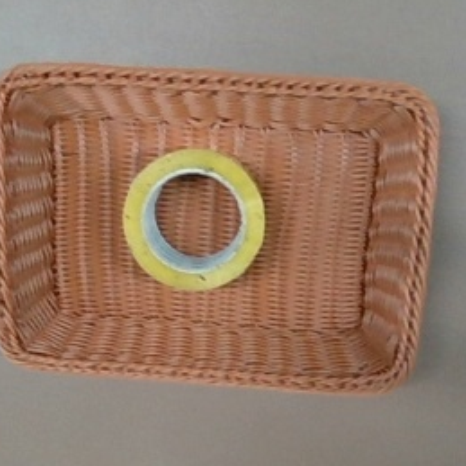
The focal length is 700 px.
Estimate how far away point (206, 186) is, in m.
0.597
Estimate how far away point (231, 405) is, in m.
0.639
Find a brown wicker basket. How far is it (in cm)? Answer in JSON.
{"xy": [324, 313], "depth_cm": 61.5}
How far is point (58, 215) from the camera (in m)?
0.608
